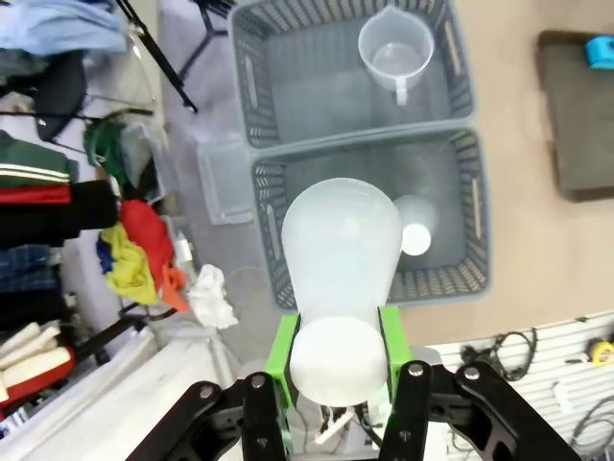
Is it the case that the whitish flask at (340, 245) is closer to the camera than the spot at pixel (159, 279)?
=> Yes.
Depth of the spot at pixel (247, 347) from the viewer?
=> 171 centimetres.
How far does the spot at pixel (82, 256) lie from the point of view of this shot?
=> It's about 194 centimetres away.
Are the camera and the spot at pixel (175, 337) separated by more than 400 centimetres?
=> No.
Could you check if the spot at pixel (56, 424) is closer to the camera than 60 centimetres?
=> No.
